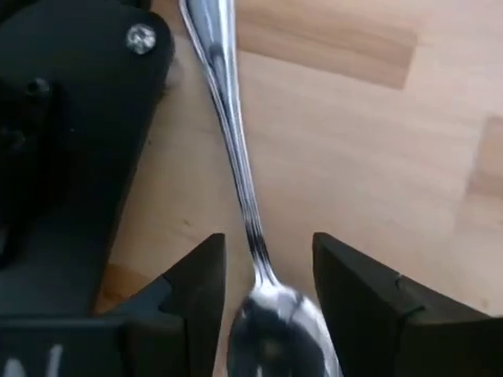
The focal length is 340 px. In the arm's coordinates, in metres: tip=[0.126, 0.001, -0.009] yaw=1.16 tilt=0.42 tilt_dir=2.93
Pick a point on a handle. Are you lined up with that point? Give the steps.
Handle: at (212, 63)
Going straight down, the gripper lands at: (272, 246)
Error right in the image ≈ -0.021 m
Error up in the image ≈ 0.068 m
Image right, in the arm's axes = (cos(yaw), sin(yaw)) = (cos(1.16), sin(1.16)) = (0.399, 0.917)
Image up, in the arm's axes = (-sin(yaw), cos(yaw)) = (-0.917, 0.399)
Move = error right × image right + error up × image up = -0.021 × (0.399, 0.917) + 0.068 × (-0.917, 0.399) = (-0.071, 0.008) m
New position = tip + move = (0.126, 0.001) + (-0.071, 0.008) = (0.055, 0.009) m
Length of the move = √((-0.071)² + 0.008²) = 0.071 m
Lined up (within 0.02 m)? 0.071 ≥ 0.02, so no
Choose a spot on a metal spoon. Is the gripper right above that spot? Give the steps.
Metal spoon: at (238, 178)
Going straight down, the gripper lands at: (272, 246)
Error right in the image ≈ -0.012 m
Error up in the image ≈ 0.025 m
Image right, in the arm's axes = (cos(yaw), sin(yaw)) = (cos(1.16), sin(1.16)) = (0.399, 0.917)
Image up, in the arm's axes = (-sin(yaw), cos(yaw)) = (-0.917, 0.399)
Move = error right × image right + error up × image up = -0.012 × (0.399, 0.917) + 0.025 × (-0.917, 0.399) = (-0.028, -0.001) m
New position = tip + move = (0.126, 0.001) + (-0.028, -0.001) = (0.098, 0.000) m
Length of the move = √((-0.028)² + (-0.001)²) = 0.028 m
Lined up (within 0.02 m)? 0.028 ≥ 0.02, so no
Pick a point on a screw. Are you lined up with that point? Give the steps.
Screw: at (39, 88)
Going straight down, the gripper lands at: (272, 246)
Error right in the image ≈ -0.074 m
Error up in the image ≈ 0.053 m
Image right, in the arm's axes = (cos(yaw), sin(yaw)) = (cos(1.16), sin(1.16)) = (0.399, 0.917)
Image up, in the arm's axes = (-sin(yaw), cos(yaw)) = (-0.917, 0.399)
Move = error right × image right + error up × image up = -0.074 × (0.399, 0.917) + 0.053 × (-0.917, 0.399) = (-0.078, -0.047) m
New position = tip + move = (0.126, 0.001) + (-0.078, -0.047) = (0.048, -0.046) m
Length of the move = √((-0.078)² + (-0.047)²) = 0.091 m
Lined up (within 0.02 m)? 0.091 ≥ 0.02, so no
